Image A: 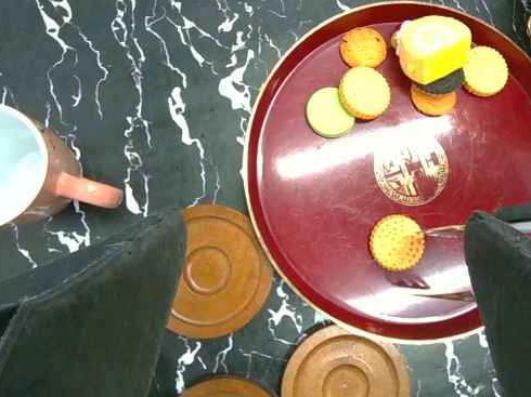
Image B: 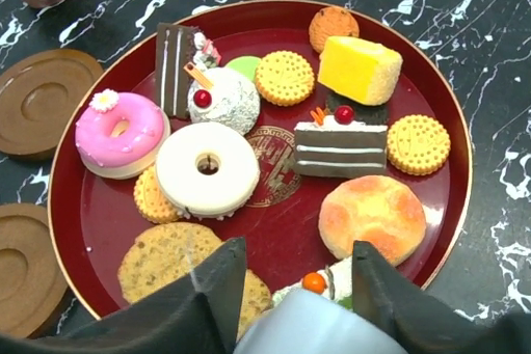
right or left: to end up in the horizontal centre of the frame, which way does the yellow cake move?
left
